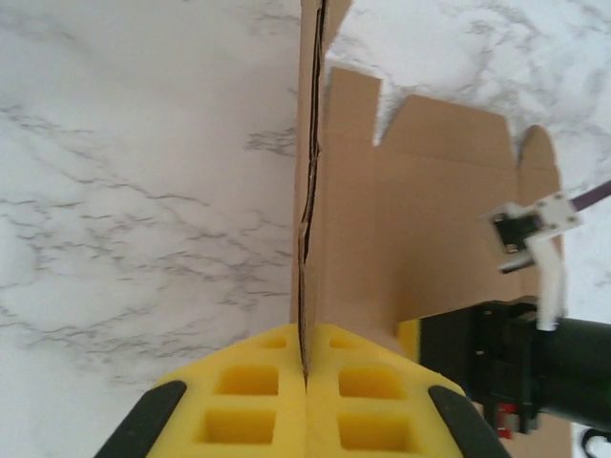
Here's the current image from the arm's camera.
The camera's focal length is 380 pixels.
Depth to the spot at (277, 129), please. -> The depth is 26.9 cm.
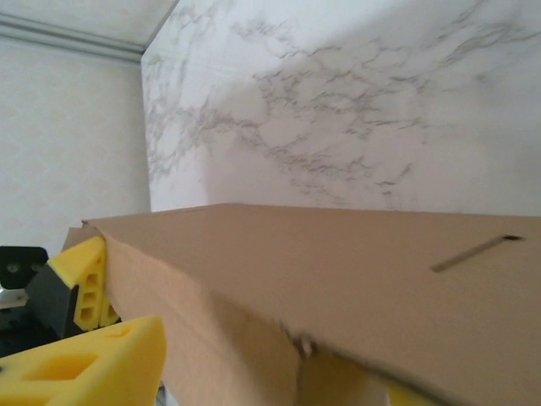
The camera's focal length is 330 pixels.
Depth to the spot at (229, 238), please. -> The depth is 17.8 cm.
